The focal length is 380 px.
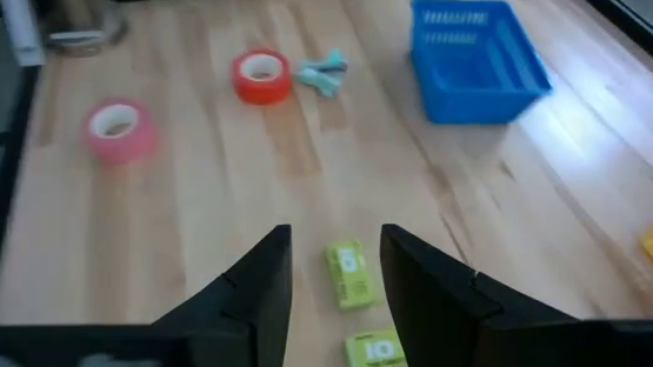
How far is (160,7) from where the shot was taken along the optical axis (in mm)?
492

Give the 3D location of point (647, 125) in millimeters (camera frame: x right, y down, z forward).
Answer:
(344, -62, 423)

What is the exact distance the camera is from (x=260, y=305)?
0.212ft

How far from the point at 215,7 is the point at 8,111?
0.885ft

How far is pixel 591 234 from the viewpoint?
1.120 feet

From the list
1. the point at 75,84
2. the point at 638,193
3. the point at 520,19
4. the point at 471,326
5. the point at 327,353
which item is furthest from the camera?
the point at 520,19

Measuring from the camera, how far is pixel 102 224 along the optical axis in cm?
31.6

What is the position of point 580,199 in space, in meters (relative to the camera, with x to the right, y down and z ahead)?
(0.234, 0.015, 0.362)

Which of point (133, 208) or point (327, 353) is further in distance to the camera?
point (133, 208)

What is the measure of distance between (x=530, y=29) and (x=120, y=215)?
53.3 centimetres

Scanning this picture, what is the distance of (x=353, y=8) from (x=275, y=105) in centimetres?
20.6

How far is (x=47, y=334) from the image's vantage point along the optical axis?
0.112ft

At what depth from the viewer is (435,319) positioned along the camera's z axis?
0.080 meters

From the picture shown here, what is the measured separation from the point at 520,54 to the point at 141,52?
0.422 metres

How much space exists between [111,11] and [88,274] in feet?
1.113

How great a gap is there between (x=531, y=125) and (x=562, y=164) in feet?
0.173

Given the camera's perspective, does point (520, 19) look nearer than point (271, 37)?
No

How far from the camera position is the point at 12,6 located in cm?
40.4

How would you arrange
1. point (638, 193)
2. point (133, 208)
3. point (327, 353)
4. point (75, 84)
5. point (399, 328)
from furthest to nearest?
1. point (75, 84)
2. point (638, 193)
3. point (133, 208)
4. point (327, 353)
5. point (399, 328)

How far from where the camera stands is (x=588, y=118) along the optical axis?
423 millimetres

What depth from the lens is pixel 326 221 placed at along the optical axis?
33.2 cm

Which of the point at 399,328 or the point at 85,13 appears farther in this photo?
the point at 85,13

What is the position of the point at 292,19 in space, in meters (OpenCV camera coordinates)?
(-0.045, -0.212, 0.492)
